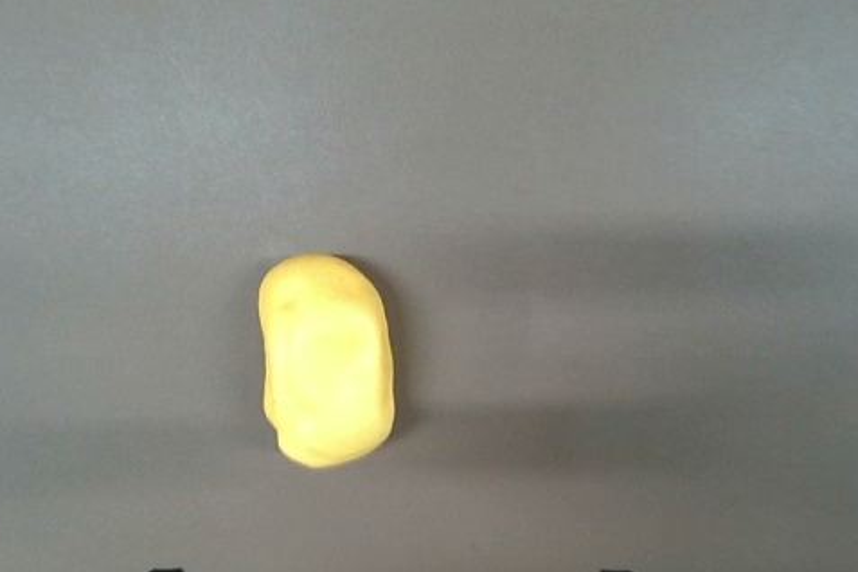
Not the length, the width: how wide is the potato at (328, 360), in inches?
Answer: around 2 inches
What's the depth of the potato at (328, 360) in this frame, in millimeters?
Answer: around 270 millimeters
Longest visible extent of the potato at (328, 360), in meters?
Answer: around 0.09 meters
